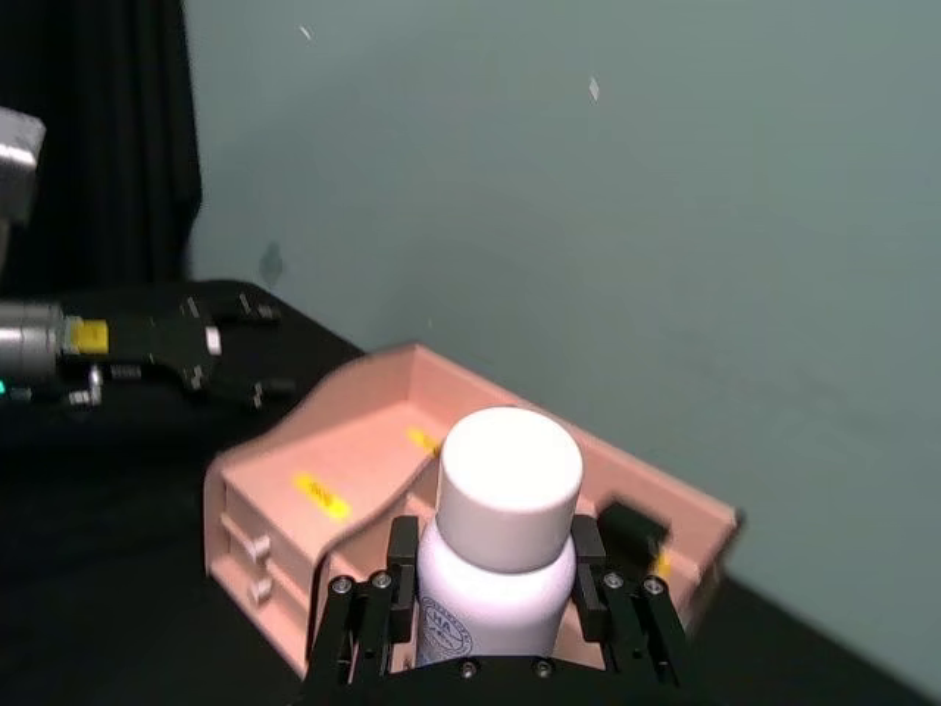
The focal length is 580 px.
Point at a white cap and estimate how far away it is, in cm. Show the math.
Location: (510, 462)
Edge pixels: (505, 571), (513, 408)
Size in the image = sqrt((513 - 505)**2 + (571 - 408)**2) = 163 px
Real size ~ 3.8 cm
Depth = focal length * real size / size in the image = 580 * 3.8 / 163 = 13.5 cm
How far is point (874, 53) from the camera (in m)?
0.38
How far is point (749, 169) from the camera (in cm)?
44.0
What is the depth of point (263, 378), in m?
0.66
